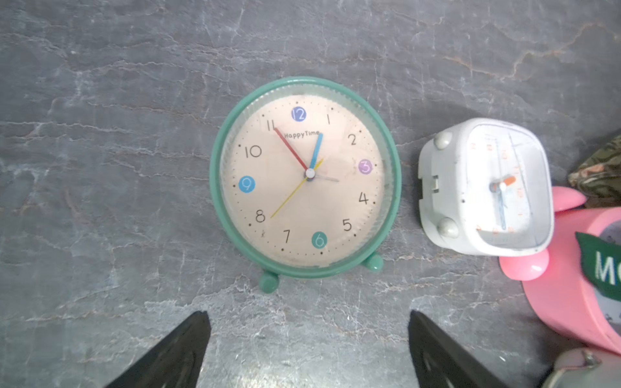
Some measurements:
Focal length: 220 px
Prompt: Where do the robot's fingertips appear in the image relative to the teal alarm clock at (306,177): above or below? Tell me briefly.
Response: The robot's fingertips appear below the teal alarm clock at (306,177) in the image.

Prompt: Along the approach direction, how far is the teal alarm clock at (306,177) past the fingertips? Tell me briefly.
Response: 71 mm ahead.

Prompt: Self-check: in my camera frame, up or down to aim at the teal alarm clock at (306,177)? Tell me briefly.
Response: Looks like up.

